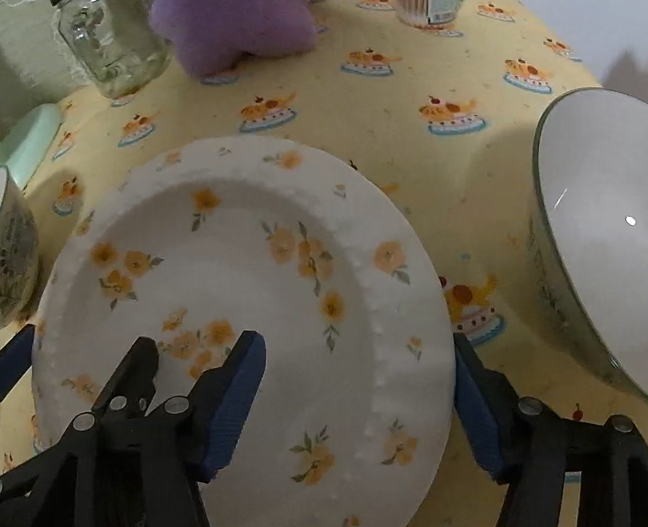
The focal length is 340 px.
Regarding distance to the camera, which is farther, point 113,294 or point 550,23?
point 550,23

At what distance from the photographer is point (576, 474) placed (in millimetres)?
95

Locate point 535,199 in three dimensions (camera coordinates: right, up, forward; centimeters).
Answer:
(5.8, 1.7, 7.8)

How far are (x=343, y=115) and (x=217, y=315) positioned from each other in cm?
13.5

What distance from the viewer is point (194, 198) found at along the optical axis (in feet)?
0.501

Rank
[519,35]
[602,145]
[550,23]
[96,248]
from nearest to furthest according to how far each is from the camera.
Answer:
[602,145] < [96,248] < [519,35] < [550,23]

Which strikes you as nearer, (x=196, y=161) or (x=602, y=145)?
(x=602, y=145)

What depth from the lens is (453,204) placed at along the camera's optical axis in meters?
0.156

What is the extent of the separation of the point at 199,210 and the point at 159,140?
0.105m

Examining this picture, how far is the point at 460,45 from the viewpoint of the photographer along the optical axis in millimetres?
206

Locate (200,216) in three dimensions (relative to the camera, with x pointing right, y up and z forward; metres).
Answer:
(-0.061, 0.022, 0.156)

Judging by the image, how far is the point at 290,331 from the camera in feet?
0.450

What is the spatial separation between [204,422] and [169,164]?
13.1 cm

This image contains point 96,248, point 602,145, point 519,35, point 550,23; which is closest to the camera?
point 602,145

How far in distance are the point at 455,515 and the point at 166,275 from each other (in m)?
0.173

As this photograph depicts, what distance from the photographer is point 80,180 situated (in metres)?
0.220

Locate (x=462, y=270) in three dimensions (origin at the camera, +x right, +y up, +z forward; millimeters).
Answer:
(62, -4, 142)

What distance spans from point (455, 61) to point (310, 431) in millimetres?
246

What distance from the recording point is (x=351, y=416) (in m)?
0.107

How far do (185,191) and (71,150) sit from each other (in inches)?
8.31

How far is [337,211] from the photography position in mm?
128

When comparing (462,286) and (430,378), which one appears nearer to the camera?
(430,378)

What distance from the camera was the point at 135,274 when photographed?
6.23 inches
